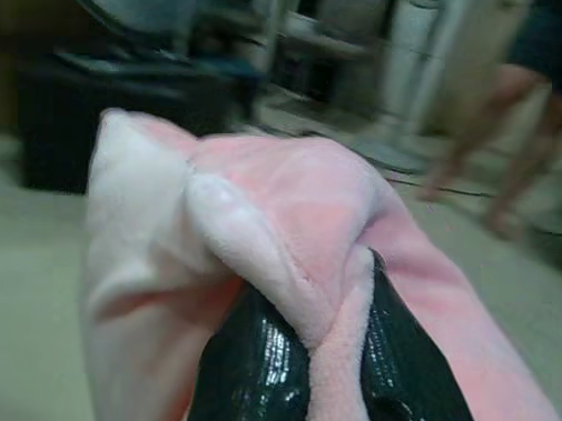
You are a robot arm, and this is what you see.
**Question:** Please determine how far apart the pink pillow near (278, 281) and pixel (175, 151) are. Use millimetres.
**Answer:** 117 mm

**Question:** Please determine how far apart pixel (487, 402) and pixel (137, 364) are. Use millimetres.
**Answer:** 86 mm

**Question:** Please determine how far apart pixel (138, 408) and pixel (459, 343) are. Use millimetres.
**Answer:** 82 mm

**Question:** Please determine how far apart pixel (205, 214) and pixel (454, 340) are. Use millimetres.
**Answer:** 70 mm

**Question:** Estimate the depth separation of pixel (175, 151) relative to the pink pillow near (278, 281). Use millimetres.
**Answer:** 105 mm

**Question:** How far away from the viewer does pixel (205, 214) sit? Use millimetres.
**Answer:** 78 mm

